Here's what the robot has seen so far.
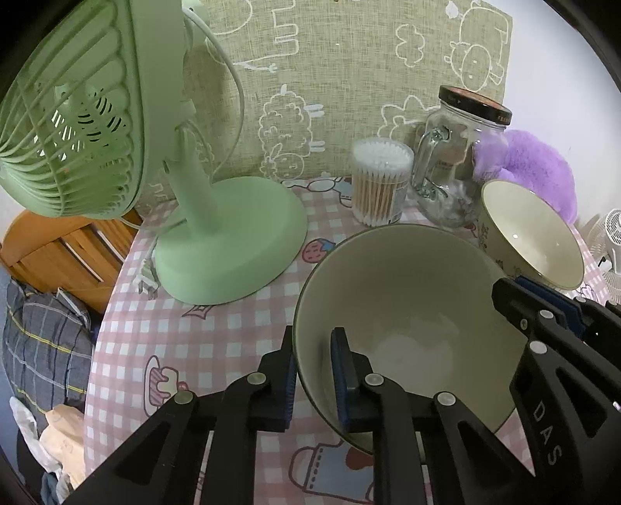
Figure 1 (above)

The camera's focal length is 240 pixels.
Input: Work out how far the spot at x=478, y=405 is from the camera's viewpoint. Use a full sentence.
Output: The z-distance from the camera to the spot at x=478, y=405 is 3.6 inches.
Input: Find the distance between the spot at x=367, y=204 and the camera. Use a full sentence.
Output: The camera is separated from the spot at x=367, y=204 by 8.6 inches.
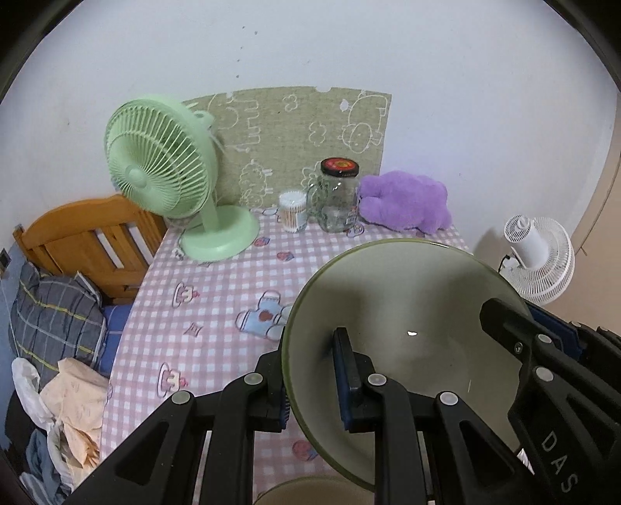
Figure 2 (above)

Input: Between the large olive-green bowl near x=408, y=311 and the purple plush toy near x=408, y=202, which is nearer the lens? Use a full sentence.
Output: Between the purple plush toy near x=408, y=202 and the large olive-green bowl near x=408, y=311, the one that comes first in depth is the large olive-green bowl.
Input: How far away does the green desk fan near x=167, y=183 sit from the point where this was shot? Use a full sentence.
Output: The depth of the green desk fan near x=167, y=183 is 10.3 inches.
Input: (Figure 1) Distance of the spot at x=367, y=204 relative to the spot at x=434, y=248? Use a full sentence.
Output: The spot at x=434, y=248 and the spot at x=367, y=204 are 4.0 inches apart.
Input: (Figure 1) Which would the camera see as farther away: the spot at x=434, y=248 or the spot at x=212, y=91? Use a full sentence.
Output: Given the spot at x=434, y=248 and the spot at x=212, y=91, the farther one from the lens is the spot at x=212, y=91.
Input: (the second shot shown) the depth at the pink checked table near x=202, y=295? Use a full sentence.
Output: Along the camera's viewing axis, the pink checked table near x=202, y=295 is 15.0 inches out.
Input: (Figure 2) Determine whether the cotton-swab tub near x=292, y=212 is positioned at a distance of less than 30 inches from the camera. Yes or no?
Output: Yes
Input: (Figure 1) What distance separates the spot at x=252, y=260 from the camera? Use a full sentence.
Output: Seen from the camera, the spot at x=252, y=260 lies at a depth of 7.8 inches.
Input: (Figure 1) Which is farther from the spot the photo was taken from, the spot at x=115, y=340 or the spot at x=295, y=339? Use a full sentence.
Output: Seen from the camera, of the spot at x=115, y=340 and the spot at x=295, y=339 the further one is the spot at x=115, y=340.
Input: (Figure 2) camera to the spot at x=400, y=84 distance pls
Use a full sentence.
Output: Seen from the camera, the spot at x=400, y=84 lies at a depth of 13.7 inches.
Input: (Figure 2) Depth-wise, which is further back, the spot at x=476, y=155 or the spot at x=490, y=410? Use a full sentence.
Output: Between the spot at x=476, y=155 and the spot at x=490, y=410, the greater distance from the camera belongs to the spot at x=476, y=155.
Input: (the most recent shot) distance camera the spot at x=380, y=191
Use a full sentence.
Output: The distance from the camera to the spot at x=380, y=191 comes out to 19.1 inches.
